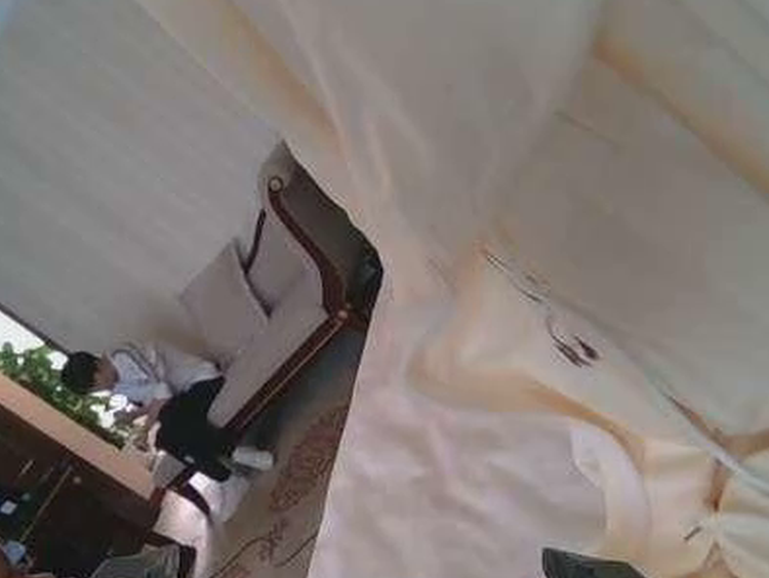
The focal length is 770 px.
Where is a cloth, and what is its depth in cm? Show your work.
Position in the image: (157, 371)
Edge pixels: (118, 374), (217, 374)
Apparent span = 217 - 118 = 99 px
True span ≈ 52.2 cm
Distance = focal length × true span / apparent span = 770 × 52.2 / 99 = 406.0 cm
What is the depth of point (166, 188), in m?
4.041
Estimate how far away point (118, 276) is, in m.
4.397
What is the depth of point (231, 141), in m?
3.848
